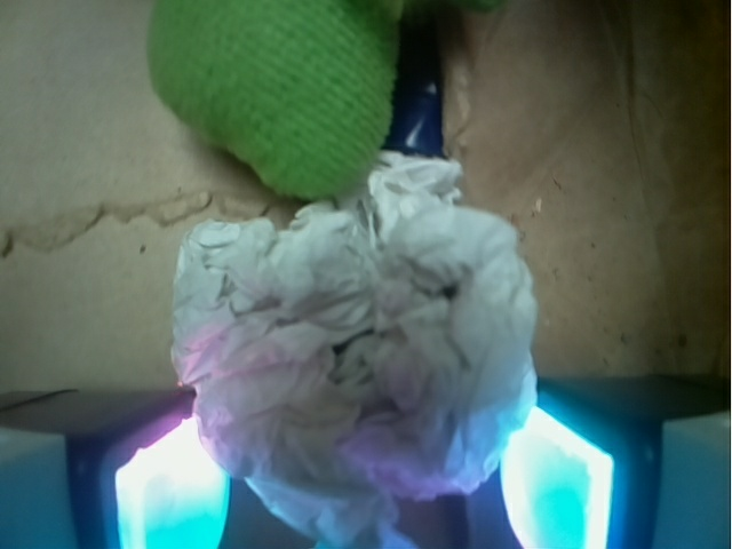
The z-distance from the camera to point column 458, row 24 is 75mm.
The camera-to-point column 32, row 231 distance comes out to 62mm.
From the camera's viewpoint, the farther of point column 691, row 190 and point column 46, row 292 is point column 691, row 190.
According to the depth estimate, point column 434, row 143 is 73mm from the camera.
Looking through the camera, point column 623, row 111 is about 81mm away.
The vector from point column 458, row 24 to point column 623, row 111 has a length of 43mm.
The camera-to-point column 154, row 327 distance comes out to 64mm.
